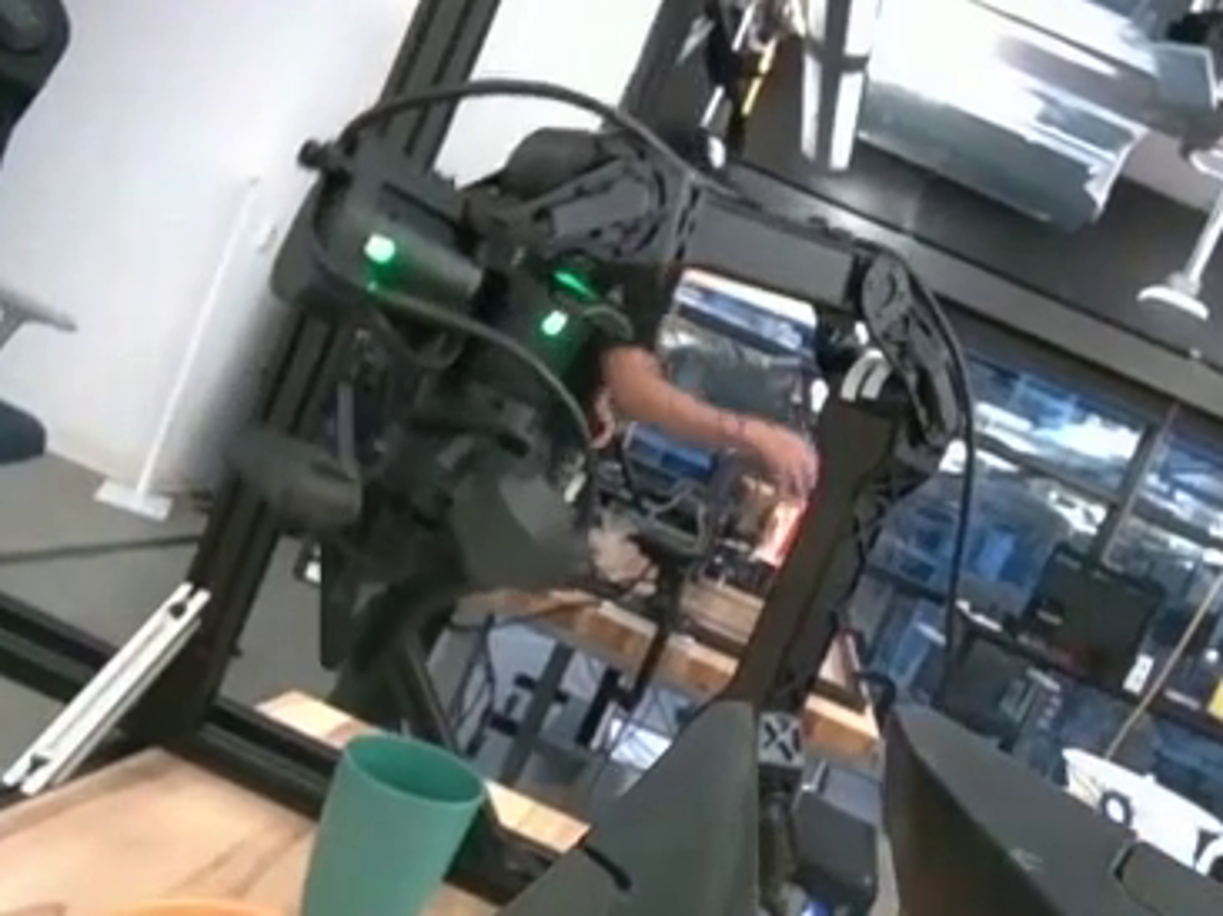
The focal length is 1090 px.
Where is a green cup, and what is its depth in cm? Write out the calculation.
Pixel: (402, 800)
Edges: (322, 819), (442, 878)
Size in pixels = √((442 − 322)² + (878 − 819)²) = 134 px
Actual size ≈ 6.8 cm
Distance = focal length × actual size / size in pixels = 1090 × 6.8 / 134 = 55.3 cm
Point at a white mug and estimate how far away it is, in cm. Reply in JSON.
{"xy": [1154, 800], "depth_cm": 51.1}
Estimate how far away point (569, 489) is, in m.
0.490
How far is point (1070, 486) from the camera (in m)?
4.435
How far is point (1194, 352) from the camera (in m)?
4.376
